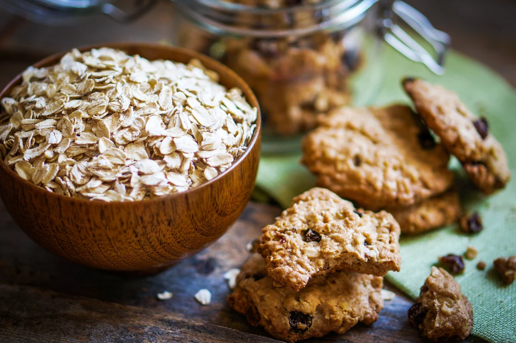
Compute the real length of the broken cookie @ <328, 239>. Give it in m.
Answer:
about 0.058 metres
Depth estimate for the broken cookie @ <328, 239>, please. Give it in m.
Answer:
about 0.303 metres
